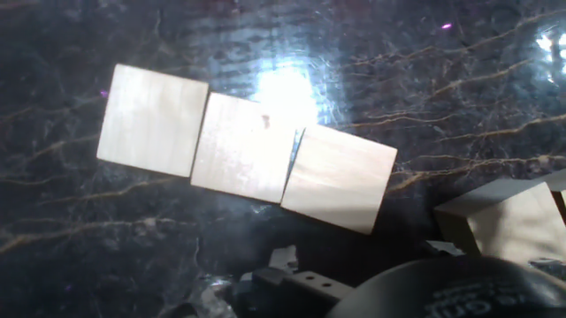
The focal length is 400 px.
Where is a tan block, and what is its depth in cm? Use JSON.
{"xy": [244, 150], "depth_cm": 20.9}
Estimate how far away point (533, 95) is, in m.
0.26
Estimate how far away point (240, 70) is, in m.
0.26
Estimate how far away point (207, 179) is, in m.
0.21
